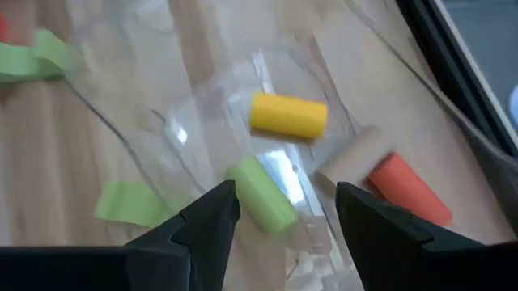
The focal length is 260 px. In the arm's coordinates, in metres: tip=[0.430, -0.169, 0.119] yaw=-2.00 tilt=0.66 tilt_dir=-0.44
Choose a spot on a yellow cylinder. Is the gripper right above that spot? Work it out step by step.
Yellow cylinder: pixel (290, 115)
Spot straight below the gripper: (276, 208)
Offset right in the image ≈ 0.011 m
Offset up in the image ≈ 0.071 m
Image right, in the arm's axes = (cos(yaw), sin(yaw)) = (cos(-2.00), sin(-2.00)) = (-0.416, -0.909)
Image up, in the arm's axes = (-sin(yaw), cos(yaw)) = (0.909, -0.416)
Move = offset right * image right + offset up * image up = 0.011 * (-0.416, -0.909) + 0.071 * (0.909, -0.416) = (0.060, -0.040) m
New position = tip + move = (0.430, -0.169) + (0.060, -0.040) = (0.490, -0.209) m
Distance to move = sqrt(0.060^2 + (-0.040)^2) = 0.072 m
Lined up (within 0.02 m)? 0.072 >= 0.02, so no
